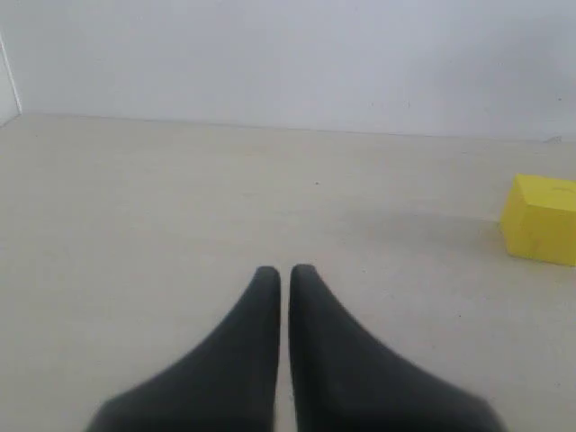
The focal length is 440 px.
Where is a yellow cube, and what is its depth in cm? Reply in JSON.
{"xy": [540, 221], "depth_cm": 40.9}
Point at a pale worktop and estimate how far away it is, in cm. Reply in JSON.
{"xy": [136, 225], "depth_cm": 46.1}
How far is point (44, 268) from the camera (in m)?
0.399
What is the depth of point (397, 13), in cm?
59.4
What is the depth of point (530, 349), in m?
0.343
